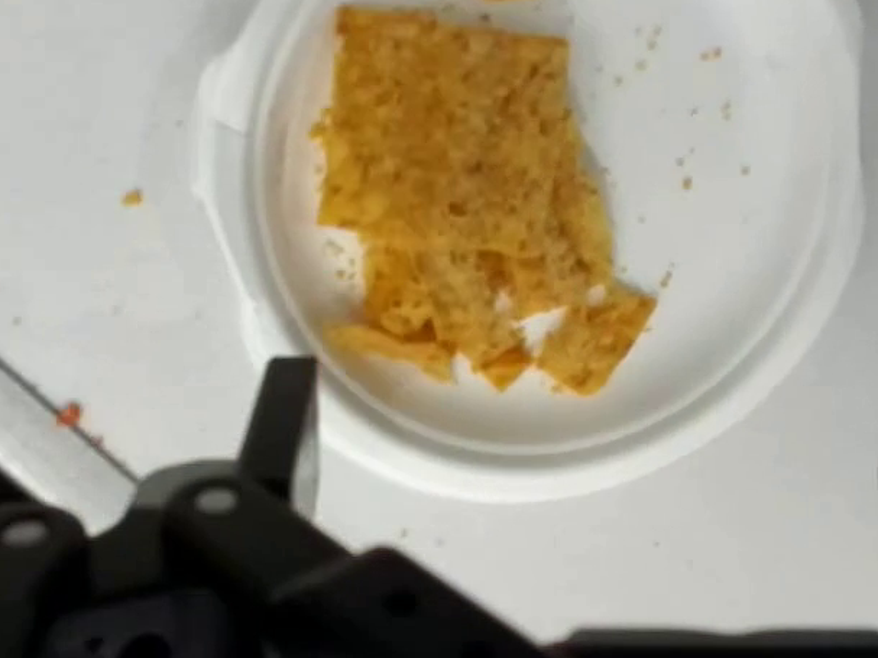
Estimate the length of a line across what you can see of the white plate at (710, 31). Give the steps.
Real size ~ 14.4 cm
Opposite edges: (204, 154), (857, 154)
Apparent size = 857 - 204 = 653 px
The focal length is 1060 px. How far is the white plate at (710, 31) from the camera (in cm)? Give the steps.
Distance from the camera = focal length * real size / apparent size = 1060 * 14.4 / 653 = 23.4 cm
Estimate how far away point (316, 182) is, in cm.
22.3
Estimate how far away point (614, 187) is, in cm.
24.1
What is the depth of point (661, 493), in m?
0.268
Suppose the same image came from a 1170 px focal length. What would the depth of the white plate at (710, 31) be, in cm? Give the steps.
Distance from the camera = focal length * real size / apparent size = 1170 * 14.4 / 653 = 25.8 cm
